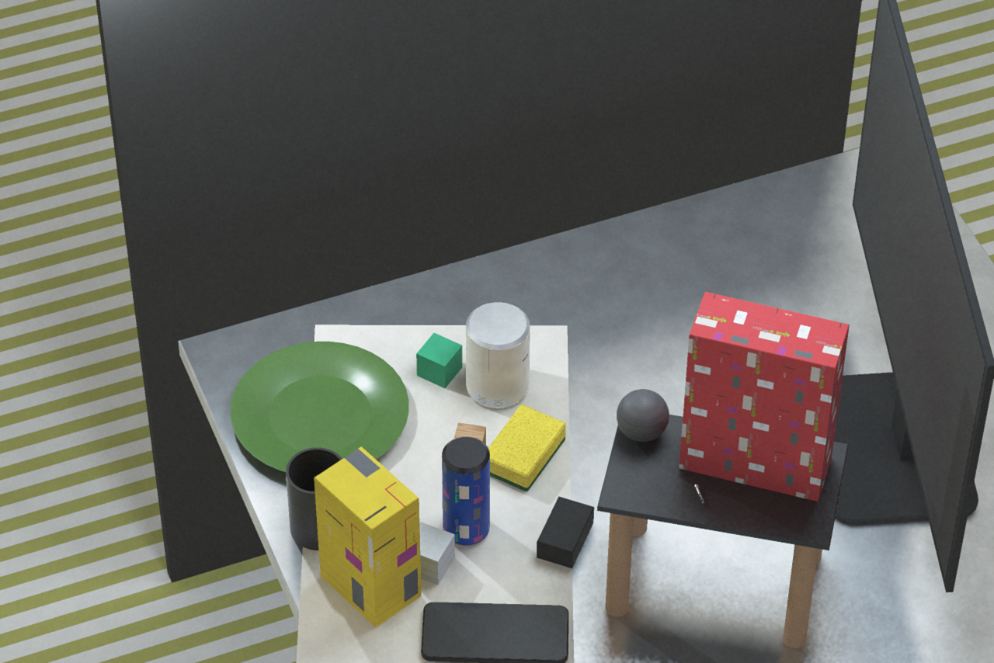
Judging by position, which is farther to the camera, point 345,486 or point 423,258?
point 423,258

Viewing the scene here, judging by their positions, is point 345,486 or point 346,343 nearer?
point 345,486

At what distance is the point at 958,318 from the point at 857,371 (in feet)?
1.683

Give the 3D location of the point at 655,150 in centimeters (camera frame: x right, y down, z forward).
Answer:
(20.6, -23.5, 392.0)

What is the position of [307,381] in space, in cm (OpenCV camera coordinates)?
(-22.3, 5.9, 353.6)

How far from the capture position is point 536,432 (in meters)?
3.451

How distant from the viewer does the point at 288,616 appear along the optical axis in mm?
4136

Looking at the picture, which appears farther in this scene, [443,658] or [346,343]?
[346,343]

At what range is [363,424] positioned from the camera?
349.2 centimetres

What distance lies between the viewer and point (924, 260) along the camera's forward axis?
10.488 feet

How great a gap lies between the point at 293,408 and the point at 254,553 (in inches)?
28.75

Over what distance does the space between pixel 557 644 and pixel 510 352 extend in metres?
0.362

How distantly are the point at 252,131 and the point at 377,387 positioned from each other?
35.6 centimetres

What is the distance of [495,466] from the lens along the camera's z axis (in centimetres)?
342.6

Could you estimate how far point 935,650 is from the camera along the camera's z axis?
328.2 cm

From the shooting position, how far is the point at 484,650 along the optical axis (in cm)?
326.9

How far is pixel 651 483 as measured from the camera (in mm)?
3198
